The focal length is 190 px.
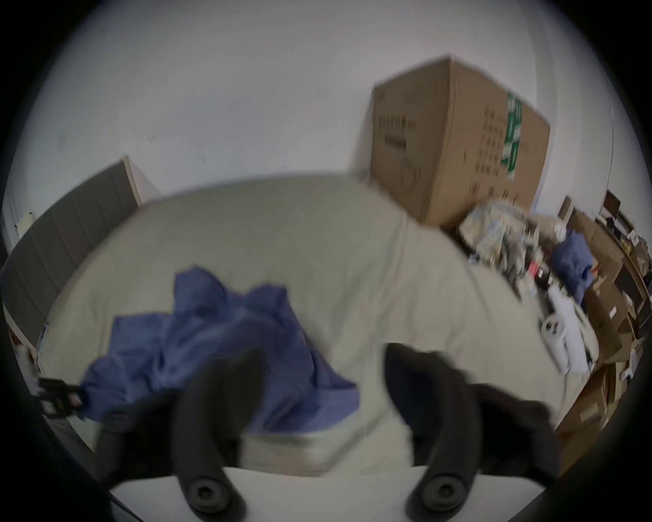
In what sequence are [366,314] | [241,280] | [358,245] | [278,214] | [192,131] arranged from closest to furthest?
1. [366,314]
2. [241,280]
3. [358,245]
4. [278,214]
5. [192,131]

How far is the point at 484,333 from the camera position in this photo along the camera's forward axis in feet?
0.802

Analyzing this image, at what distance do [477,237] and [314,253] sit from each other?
40.6cm

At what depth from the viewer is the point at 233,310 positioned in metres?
0.281

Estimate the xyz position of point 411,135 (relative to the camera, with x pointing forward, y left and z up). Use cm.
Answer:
(45.5, -25.0, 37.2)

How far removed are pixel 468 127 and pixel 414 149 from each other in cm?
17.5

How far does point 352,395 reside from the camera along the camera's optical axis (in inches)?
7.73

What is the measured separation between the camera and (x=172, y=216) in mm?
634

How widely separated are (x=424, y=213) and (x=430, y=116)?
0.884ft

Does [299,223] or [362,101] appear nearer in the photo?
[299,223]

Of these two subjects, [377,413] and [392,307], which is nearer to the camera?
[377,413]

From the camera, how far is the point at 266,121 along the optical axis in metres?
0.756

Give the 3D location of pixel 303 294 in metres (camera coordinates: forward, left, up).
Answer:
(0.327, 0.039, -0.056)

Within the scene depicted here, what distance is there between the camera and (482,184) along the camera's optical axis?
421mm

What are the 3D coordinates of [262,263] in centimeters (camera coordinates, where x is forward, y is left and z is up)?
(39.2, 13.4, -0.3)

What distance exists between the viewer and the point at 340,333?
0.878ft

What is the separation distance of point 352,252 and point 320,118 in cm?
77.4

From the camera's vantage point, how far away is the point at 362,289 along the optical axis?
0.334m

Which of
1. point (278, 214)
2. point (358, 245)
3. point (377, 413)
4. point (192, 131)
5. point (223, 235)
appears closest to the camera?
point (377, 413)

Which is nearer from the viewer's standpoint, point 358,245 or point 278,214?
point 358,245

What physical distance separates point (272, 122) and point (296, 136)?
14.2cm

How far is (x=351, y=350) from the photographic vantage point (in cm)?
24.7

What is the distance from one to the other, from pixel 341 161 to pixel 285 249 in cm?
73.5
